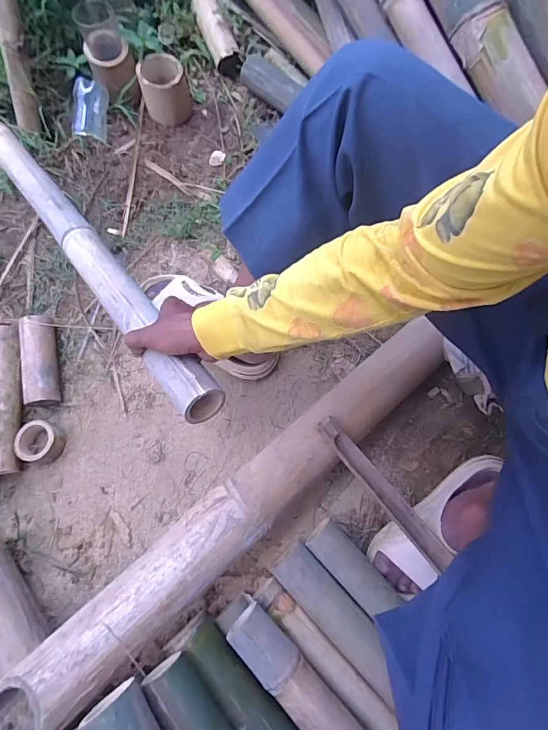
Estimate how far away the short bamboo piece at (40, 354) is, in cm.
71.2
